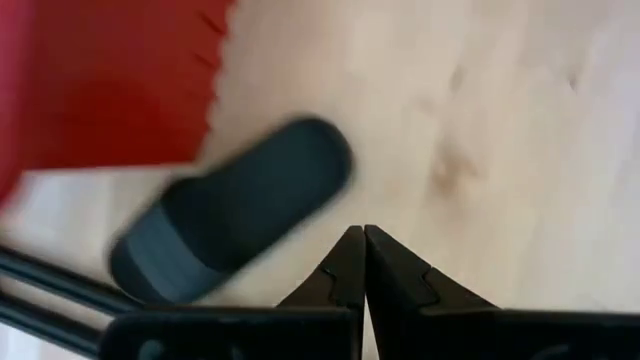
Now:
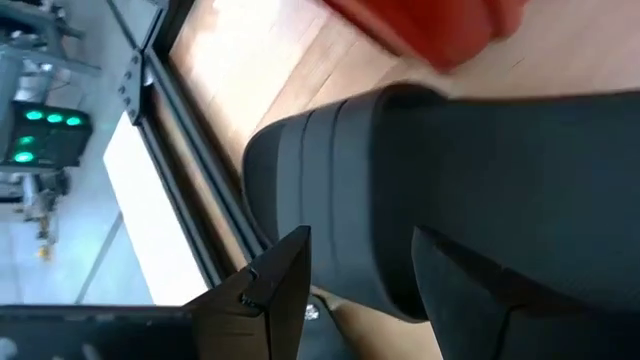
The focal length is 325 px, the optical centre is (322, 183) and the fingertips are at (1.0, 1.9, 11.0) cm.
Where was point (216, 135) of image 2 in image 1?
[71, 270]
